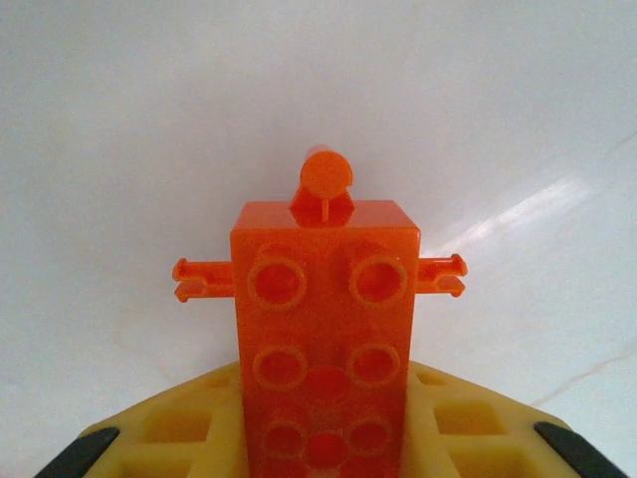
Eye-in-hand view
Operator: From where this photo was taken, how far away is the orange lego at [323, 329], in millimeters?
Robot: about 69mm
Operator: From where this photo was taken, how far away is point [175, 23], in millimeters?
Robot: about 103mm
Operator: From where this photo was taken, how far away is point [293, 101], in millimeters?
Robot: about 110mm
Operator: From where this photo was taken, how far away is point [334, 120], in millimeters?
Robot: about 111mm
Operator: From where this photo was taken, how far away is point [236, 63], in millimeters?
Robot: about 106mm
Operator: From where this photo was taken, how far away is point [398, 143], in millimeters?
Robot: about 114mm
